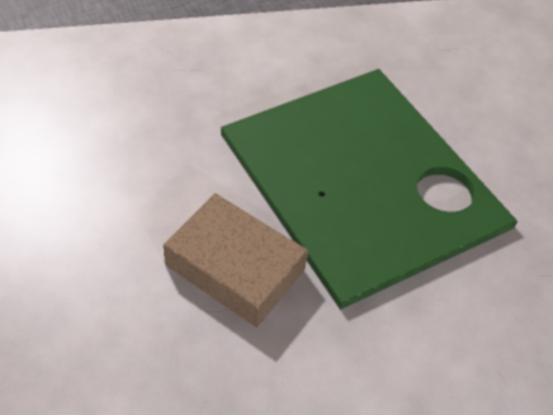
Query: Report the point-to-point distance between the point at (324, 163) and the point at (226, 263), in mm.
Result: 112 millimeters.
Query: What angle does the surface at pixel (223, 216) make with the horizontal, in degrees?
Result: 0 degrees.
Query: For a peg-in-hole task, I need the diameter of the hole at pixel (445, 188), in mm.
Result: 37 millimeters.
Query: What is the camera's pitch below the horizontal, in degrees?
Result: 53 degrees.
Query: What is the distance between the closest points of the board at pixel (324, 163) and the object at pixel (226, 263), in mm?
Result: 5 millimeters.
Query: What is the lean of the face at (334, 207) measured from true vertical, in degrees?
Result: 90 degrees.
